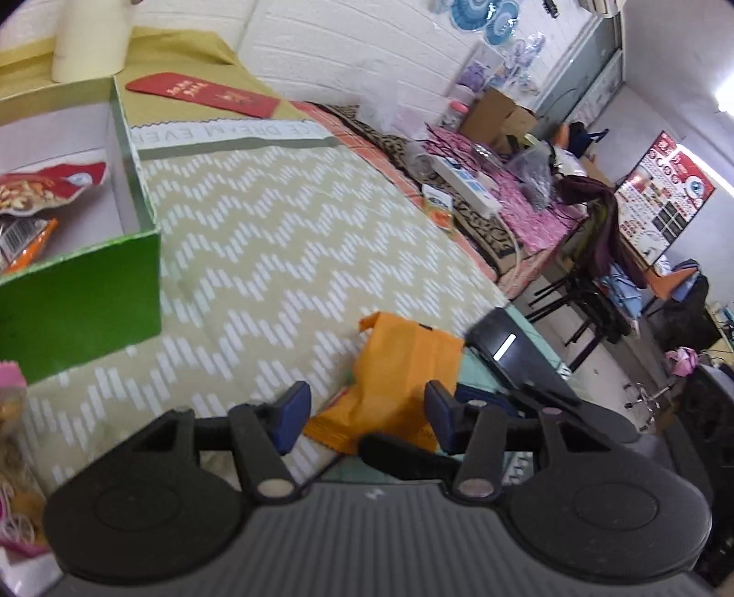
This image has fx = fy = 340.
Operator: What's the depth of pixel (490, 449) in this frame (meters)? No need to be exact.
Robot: 0.07
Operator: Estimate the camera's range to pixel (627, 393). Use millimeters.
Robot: 1904
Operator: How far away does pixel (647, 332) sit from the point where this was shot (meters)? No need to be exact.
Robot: 2.75
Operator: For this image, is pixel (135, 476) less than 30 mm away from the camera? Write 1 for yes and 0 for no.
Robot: 0
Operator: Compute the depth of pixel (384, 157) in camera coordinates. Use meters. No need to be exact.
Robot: 0.64
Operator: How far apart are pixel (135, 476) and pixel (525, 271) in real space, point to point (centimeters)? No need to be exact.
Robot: 93
